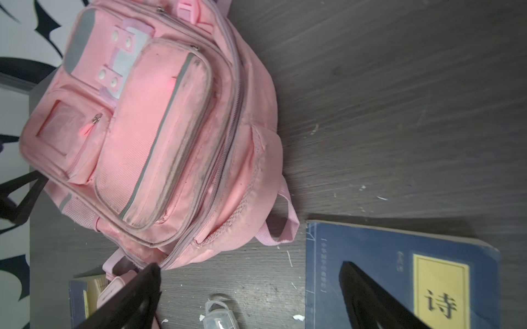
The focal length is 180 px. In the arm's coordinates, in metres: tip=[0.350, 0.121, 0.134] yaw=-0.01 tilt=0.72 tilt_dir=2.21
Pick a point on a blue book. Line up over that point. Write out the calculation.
Blue book: at (438, 272)
Where the gripper would land: (303, 224)
Error right in the picture ≈ 0.105 m
Error up in the picture ≈ -0.023 m
Picture right, in the arm's axes = (cos(yaw), sin(yaw)) = (cos(-0.01), sin(-0.01)) = (1.000, -0.010)
Picture up, in the arm's axes = (-sin(yaw), cos(yaw)) = (0.010, 1.000)
Move = error right · picture right + error up · picture up = 0.105 · (1.000, -0.010) + (-0.023) · (0.010, 1.000) = (0.105, -0.024) m
New position = tip + move = (0.350, 0.121) + (0.105, -0.024) = (0.455, 0.097) m
Distance to move = √(0.105² + (-0.024)²) = 0.108 m
Lined up to begin with (within 0.02 m)? 0.108 ≥ 0.02, so no
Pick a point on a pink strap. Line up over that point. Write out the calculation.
Pink strap: at (288, 234)
Where the gripper would land: (303, 224)
Error right in the picture ≈ -0.015 m
Error up in the picture ≈ -0.011 m
Picture right, in the arm's axes = (cos(yaw), sin(yaw)) = (cos(-0.01), sin(-0.01)) = (1.000, -0.010)
Picture up, in the arm's axes = (-sin(yaw), cos(yaw)) = (0.010, 1.000)
Move = error right · picture right + error up · picture up = -0.015 · (1.000, -0.010) + (-0.011) · (0.010, 1.000) = (-0.015, -0.011) m
New position = tip + move = (0.350, 0.121) + (-0.015, -0.011) = (0.335, 0.110) m
Distance to move = √((-0.015)² + (-0.011)²) = 0.019 m
Lined up to begin with (within 0.02 m)? 0.019 < 0.02, so yes
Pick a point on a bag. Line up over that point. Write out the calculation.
Bag: at (151, 138)
Where the gripper would land: (303, 224)
Error right in the picture ≈ -0.136 m
Error up in the picture ≈ 0.086 m
Picture right, in the arm's axes = (cos(yaw), sin(yaw)) = (cos(-0.01), sin(-0.01)) = (1.000, -0.010)
Picture up, in the arm's axes = (-sin(yaw), cos(yaw)) = (0.010, 1.000)
Move = error right · picture right + error up · picture up = -0.136 · (1.000, -0.010) + 0.086 · (0.010, 1.000) = (-0.135, 0.087) m
New position = tip + move = (0.350, 0.121) + (-0.135, 0.087) = (0.215, 0.208) m
Distance to move = √((-0.135)² + 0.087²) = 0.161 m
Lined up to begin with (within 0.02 m)? 0.161 ≥ 0.02, so no
